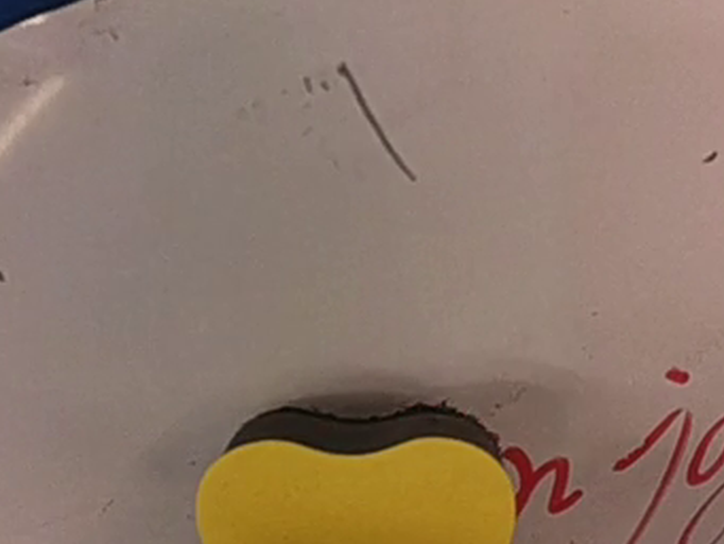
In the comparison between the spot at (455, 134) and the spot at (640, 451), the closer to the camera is the spot at (455, 134).
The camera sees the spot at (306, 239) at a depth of 95 mm.
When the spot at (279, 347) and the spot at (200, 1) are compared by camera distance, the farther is the spot at (279, 347).
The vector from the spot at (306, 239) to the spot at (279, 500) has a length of 34 mm.
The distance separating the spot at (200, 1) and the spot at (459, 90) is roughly 35 mm.
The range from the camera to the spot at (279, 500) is 83 mm.
